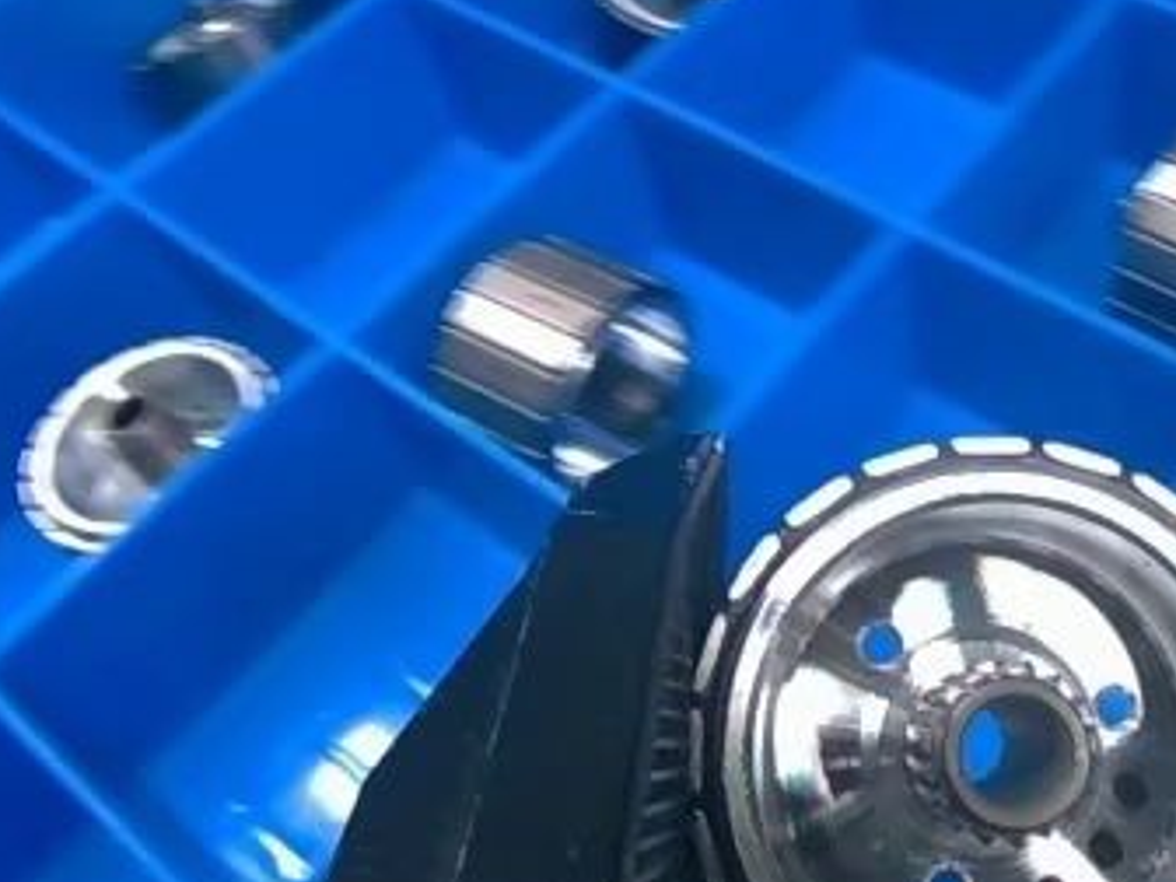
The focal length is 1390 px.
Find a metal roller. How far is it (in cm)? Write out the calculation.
Pixel: (565, 344)
Edge pixels: (461, 287), (669, 416)
Size in pixels = sqrt((669 - 461)**2 + (416 - 287)**2) = 245 px
Actual size ~ 3.7 cm
Depth = focal length * actual size / size in pixels = 1390 * 3.7 / 245 = 21.0 cm
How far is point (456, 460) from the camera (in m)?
0.191
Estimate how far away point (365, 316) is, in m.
0.191
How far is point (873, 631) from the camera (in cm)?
8.8
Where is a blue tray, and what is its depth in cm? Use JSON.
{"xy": [22, 740], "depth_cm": 16.4}
